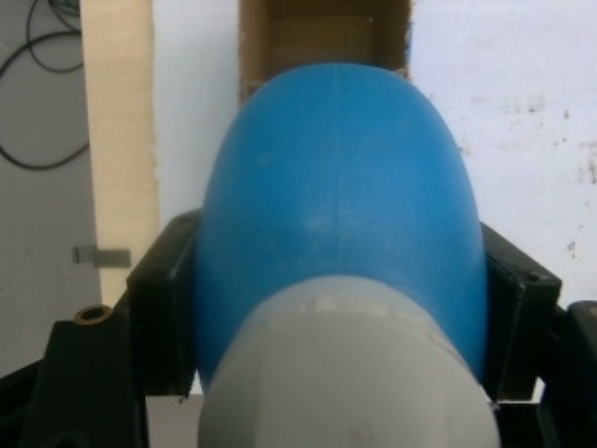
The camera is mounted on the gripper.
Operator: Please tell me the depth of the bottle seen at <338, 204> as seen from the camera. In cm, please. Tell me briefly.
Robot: The depth is 7.2 centimetres.
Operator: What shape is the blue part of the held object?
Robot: Rounded, like a dome
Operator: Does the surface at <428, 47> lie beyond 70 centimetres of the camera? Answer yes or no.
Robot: No.
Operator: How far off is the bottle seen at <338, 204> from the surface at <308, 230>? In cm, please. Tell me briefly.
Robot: Roughly 0.7 centimetres in a straight line.
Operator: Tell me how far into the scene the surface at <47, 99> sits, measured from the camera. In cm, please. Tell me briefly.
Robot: It's roughly 108.9 centimetres from the lens.
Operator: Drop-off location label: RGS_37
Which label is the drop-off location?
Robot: The drop-off location is RGS_37.
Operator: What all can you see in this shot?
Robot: A blue object with a pale grey-white end held in black gripper jaws, a white surface with a wooden edge, a brown box-like opening, and a black cable on a grey floor.
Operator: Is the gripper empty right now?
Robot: No, it's holding something between its jaws.
